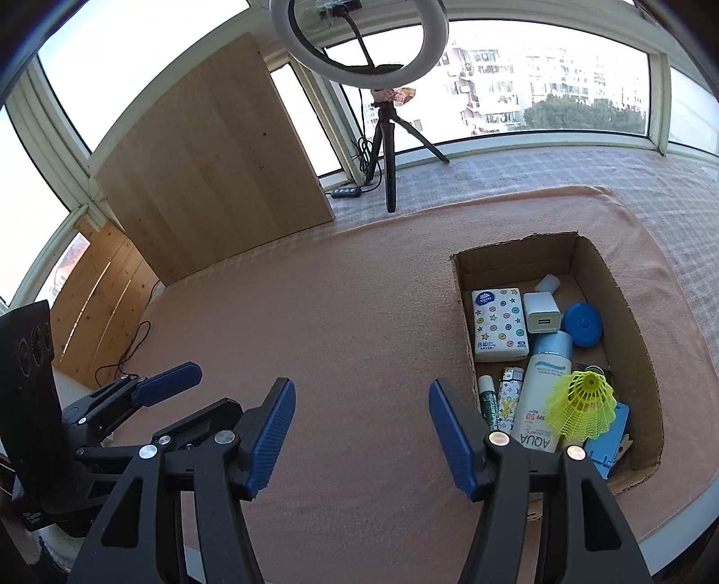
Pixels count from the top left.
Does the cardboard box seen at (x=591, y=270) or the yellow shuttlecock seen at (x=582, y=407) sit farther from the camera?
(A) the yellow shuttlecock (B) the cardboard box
B
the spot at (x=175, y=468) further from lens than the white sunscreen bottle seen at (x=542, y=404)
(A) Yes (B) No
B
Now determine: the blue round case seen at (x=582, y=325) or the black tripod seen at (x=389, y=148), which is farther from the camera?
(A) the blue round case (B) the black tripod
B
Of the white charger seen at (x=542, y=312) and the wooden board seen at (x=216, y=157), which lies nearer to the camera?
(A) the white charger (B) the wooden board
A
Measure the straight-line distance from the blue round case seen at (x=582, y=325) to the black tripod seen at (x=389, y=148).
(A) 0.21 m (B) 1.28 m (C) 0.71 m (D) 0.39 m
D
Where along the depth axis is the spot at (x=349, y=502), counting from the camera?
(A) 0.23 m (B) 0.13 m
A
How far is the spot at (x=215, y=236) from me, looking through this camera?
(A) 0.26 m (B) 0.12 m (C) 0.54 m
C
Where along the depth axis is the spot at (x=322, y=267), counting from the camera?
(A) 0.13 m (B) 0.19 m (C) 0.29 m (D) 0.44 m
D
